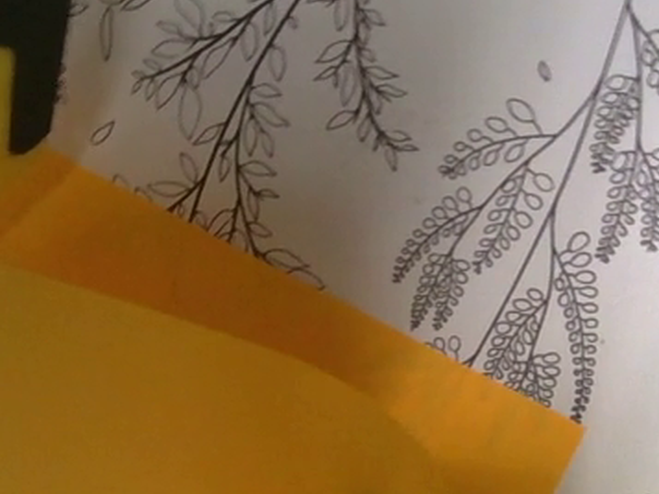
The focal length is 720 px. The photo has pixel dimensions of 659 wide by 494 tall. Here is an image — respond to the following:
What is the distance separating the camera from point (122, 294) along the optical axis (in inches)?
5.15

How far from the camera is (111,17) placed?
0.135 m

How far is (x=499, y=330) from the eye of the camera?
0.356 feet

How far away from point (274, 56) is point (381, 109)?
0.021 metres

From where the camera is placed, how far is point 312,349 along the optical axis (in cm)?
11.8

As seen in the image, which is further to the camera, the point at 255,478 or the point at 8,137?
the point at 255,478

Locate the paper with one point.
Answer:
[63,450]

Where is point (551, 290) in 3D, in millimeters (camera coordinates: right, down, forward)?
(33, 7, 106)

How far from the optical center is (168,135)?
13.0cm

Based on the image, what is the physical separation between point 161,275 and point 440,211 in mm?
51

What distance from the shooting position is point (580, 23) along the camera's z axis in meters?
0.107

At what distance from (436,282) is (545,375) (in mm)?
22

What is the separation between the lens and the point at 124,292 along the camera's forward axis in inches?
5.15

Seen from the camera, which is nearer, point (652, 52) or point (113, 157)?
point (652, 52)

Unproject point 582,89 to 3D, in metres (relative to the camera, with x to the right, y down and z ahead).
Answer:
(0.038, -0.024, 0.106)

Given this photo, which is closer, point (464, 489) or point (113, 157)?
point (464, 489)

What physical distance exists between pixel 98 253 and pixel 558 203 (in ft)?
0.265

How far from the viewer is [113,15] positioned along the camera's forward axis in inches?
5.30
